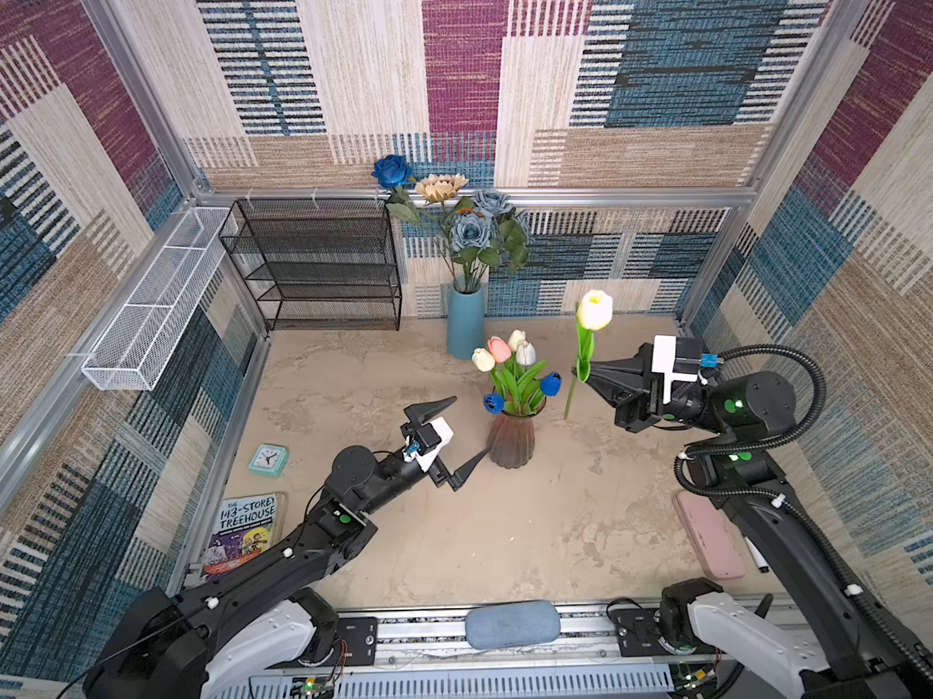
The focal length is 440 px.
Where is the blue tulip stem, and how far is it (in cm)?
(495, 403), 71.5 cm
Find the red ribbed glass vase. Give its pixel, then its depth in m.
(511, 440), 0.986 m
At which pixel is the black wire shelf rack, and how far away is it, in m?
(310, 263), 1.130 m
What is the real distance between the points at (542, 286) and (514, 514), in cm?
61.6
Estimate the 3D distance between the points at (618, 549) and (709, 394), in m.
0.446
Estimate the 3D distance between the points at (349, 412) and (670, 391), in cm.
74.0
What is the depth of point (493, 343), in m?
0.769
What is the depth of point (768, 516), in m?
0.482
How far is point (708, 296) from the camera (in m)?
1.198
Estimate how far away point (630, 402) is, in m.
0.550
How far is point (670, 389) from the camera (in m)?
0.521
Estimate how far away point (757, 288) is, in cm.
99.4
